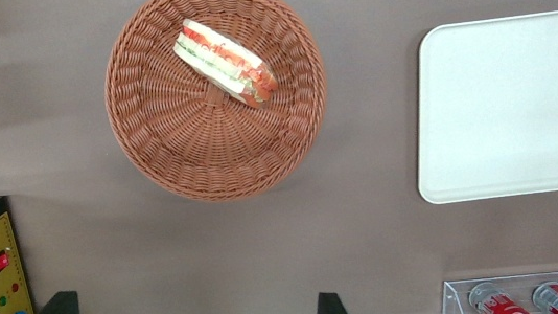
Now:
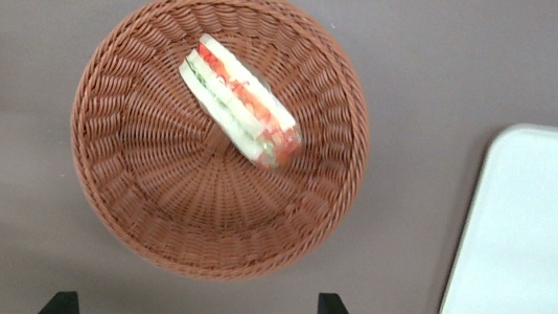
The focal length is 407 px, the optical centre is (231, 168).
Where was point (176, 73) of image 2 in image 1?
[171, 54]
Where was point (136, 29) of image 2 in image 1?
[136, 28]
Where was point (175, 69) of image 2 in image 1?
[170, 51]
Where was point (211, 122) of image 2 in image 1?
[206, 83]
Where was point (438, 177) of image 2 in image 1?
[387, 81]
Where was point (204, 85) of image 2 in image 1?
[194, 55]
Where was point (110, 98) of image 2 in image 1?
[129, 85]
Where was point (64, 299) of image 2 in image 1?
on the gripper
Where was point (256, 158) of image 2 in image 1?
[241, 92]
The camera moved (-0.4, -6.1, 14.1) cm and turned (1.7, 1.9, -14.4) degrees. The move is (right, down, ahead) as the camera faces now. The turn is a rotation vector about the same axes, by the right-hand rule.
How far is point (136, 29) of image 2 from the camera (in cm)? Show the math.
Same point in image 1: (136, 28)
Lens distortion: small
Corrected for the turn = (136, 28) rotated by (-1.7, -1.9, 14.4) degrees = (159, 20)
Parallax in x = 159 - 136 = 23 px
Pixels from centre = 159 - 231 = -72 px
Depth = (focal length * move right - pixels from centre * move ahead) / parallax = (407 * (-0.4) - (-72) * 14.1) / 23 = (-162.8 - (-1015.2)) / 23 = 852.4 / 23 = 37.1 cm
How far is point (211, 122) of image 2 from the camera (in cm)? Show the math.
Same point in image 1: (206, 83)
Lens distortion: small
Corrected for the turn = (206, 83) rotated by (-1.7, -1.9, 14.4) degrees = (213, 90)
Parallax in y = 90 - 122 = -32 px
Pixels from centre = 90 - 168 = -78 px
Depth = (focal length * move down - pixels from centre * move ahead) / parallax = (407 * (-6.1) - (-78) * 14.1) / (-32) = (-2482.7 - (-1099.8)) / (-32) = -1382.9 / (-32) = 43.2 cm
